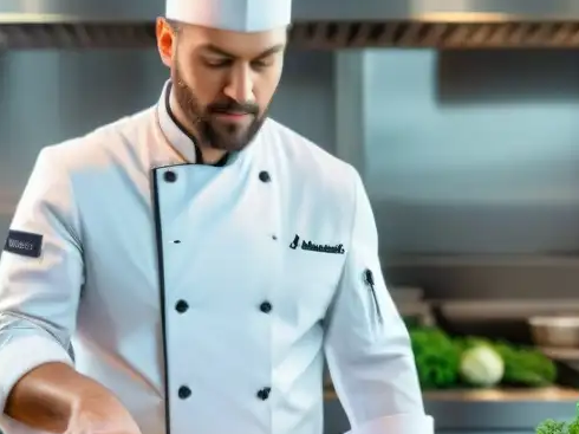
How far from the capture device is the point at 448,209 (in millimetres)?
4996

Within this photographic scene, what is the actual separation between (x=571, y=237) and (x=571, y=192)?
166 millimetres

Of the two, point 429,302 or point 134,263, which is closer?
point 134,263

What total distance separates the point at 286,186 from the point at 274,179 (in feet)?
0.08

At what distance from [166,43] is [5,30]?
6.94 feet

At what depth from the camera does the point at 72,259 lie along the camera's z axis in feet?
7.20

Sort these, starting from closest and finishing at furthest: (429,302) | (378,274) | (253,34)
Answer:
(253,34)
(378,274)
(429,302)

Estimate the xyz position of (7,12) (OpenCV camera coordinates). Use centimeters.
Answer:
(-76, -55, 362)

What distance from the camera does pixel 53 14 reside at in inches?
142

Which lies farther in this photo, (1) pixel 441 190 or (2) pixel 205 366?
(1) pixel 441 190

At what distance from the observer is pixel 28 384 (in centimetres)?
183

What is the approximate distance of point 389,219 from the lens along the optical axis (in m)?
4.96

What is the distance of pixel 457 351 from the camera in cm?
366

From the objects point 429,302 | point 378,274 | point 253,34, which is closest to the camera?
point 253,34

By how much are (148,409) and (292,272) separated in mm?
336

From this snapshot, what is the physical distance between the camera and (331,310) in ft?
7.67

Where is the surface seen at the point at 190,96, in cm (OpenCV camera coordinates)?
(-15, -19, 209)

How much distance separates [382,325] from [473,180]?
278 centimetres

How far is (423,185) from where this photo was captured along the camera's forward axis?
4984 millimetres

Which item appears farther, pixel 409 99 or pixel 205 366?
pixel 409 99

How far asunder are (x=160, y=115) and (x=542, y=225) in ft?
9.64

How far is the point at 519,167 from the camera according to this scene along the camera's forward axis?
16.5 ft

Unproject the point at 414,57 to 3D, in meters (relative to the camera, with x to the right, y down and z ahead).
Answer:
(0.45, -0.58, 4.97)
